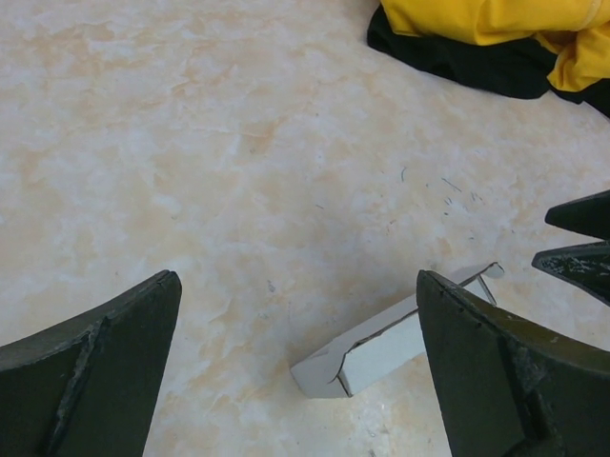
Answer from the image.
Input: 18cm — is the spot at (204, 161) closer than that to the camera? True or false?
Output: False
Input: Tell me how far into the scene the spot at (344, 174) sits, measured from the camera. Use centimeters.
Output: 40.5cm
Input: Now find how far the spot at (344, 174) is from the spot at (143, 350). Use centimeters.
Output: 31.4cm
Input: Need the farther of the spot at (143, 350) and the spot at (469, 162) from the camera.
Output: The spot at (469, 162)
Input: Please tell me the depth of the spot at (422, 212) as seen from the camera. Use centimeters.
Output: 40.9cm
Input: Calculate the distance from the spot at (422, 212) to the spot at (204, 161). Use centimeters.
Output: 21.5cm
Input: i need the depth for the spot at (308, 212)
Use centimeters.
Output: 37.5cm
